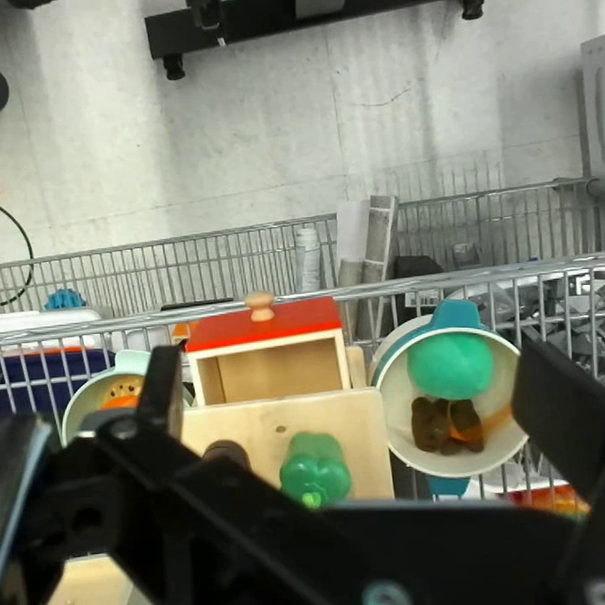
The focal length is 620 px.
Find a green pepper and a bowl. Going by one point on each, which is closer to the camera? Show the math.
Green pepper: at (314, 473), depth ≈ 38.9 cm
Bowl: at (456, 320), depth ≈ 46.8 cm
Comparison: 38.9 < 46.8
Closer: green pepper
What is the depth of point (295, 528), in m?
0.080
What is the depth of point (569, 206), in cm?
112.1
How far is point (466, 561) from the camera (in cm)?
8.4
